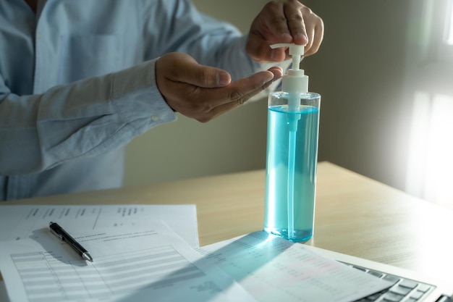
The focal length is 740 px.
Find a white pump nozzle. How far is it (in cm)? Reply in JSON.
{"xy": [295, 72], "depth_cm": 91.1}
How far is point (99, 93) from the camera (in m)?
1.049
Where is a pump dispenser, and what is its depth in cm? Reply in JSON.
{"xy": [291, 153], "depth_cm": 93.1}
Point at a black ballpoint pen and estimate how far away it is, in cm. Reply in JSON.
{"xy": [69, 240], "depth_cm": 92.1}
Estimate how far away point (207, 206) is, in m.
1.122
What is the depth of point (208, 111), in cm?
96.3
